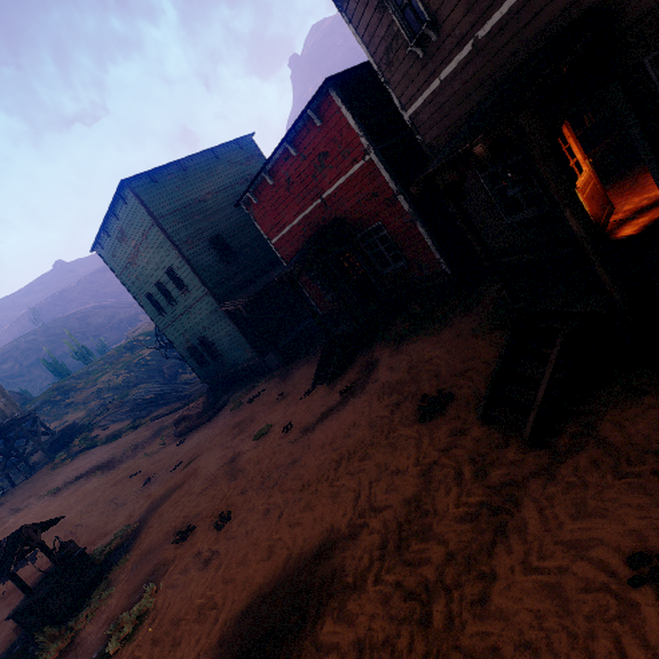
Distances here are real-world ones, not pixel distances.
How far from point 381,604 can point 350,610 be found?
45 cm

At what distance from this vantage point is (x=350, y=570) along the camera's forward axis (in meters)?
5.92

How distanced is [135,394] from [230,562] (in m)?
34.3

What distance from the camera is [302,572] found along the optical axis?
6594mm

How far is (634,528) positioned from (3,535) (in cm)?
2455

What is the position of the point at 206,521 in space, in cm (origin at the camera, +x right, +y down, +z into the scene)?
(-284, 449, 1049)

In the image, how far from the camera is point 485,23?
20.7 ft

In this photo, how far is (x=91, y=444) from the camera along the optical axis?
3029 cm

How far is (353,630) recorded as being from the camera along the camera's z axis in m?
5.07

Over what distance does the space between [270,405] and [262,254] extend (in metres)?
9.86

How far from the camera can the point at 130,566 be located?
11280mm

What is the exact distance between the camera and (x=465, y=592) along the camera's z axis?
14.7 ft

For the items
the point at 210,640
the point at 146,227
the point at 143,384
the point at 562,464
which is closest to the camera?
the point at 562,464

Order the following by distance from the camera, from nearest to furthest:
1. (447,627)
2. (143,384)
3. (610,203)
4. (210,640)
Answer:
1. (447,627)
2. (210,640)
3. (610,203)
4. (143,384)

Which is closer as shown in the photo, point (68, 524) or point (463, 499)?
point (463, 499)

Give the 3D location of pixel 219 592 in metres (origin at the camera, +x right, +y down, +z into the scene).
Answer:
(-1.81, 4.41, 7.56)

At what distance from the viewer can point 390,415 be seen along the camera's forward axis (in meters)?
9.11

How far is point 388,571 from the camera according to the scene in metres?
5.47

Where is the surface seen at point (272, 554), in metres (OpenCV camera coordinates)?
(-0.95, 3.82, 7.58)

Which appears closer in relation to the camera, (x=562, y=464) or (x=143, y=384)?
(x=562, y=464)

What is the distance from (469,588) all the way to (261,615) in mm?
3358

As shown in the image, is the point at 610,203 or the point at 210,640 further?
the point at 610,203

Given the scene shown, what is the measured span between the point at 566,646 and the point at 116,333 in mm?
79165
